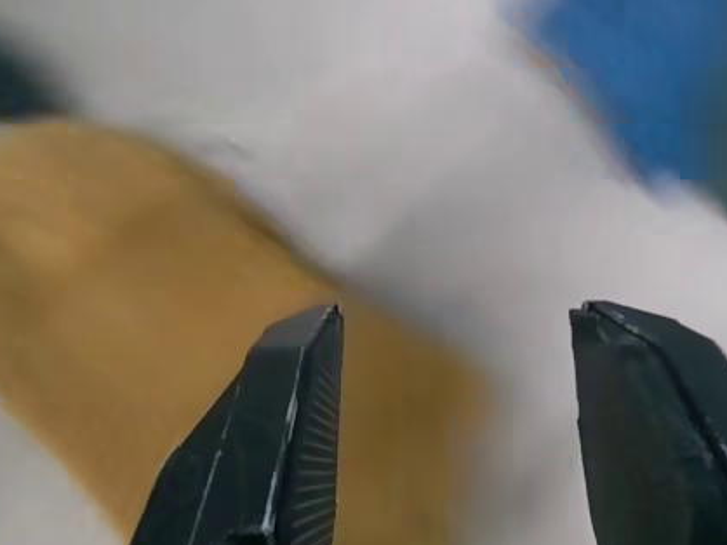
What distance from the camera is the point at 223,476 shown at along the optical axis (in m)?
0.07

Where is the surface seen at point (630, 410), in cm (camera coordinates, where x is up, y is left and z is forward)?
(-1.5, -2.9, 7.4)

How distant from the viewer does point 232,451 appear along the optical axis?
67 millimetres

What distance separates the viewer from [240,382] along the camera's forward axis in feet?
0.24

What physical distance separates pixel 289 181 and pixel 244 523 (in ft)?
0.57

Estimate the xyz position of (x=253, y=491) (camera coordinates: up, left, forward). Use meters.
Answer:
(-0.020, 0.010, 0.063)

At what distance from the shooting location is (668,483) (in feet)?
0.21

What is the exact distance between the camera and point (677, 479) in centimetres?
6.3

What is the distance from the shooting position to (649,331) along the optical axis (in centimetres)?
7.7

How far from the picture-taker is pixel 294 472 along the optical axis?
67mm

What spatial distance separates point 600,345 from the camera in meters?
0.09

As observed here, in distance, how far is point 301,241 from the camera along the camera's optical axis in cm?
21.8

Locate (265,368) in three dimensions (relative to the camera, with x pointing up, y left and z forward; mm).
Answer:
(-10, 11, 76)
